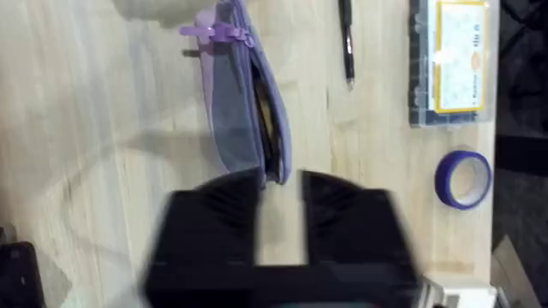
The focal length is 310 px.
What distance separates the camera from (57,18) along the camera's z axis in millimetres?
343

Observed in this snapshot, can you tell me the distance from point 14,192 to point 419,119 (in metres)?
0.529

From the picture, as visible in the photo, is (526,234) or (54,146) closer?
(54,146)

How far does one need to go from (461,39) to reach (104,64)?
482mm

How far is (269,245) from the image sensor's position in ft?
1.470

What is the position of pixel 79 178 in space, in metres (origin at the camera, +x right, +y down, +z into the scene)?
(-0.234, 0.034, 0.369)

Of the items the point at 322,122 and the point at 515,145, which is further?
the point at 515,145

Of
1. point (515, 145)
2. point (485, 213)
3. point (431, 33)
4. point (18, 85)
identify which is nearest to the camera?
point (18, 85)

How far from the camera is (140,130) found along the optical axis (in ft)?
1.252

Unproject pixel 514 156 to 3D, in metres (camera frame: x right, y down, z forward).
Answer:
(0.946, 0.030, 1.252)

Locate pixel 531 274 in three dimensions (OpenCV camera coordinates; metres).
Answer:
(1.454, 0.718, 1.795)

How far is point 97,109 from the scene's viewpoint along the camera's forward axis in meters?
0.365

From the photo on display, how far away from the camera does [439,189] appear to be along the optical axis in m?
0.512

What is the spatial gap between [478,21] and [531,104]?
1614 millimetres

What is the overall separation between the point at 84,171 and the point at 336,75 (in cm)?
34.8

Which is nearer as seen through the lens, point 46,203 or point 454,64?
point 46,203

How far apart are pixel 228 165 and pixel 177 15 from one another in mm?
191

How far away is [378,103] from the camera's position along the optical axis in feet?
1.545

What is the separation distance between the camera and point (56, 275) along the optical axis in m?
0.375

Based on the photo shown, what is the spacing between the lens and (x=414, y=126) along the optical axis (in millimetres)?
482

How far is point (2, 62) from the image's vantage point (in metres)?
0.334

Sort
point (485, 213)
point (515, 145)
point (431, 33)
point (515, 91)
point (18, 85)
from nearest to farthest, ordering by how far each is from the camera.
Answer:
point (18, 85), point (431, 33), point (485, 213), point (515, 145), point (515, 91)

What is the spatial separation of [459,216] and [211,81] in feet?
1.555
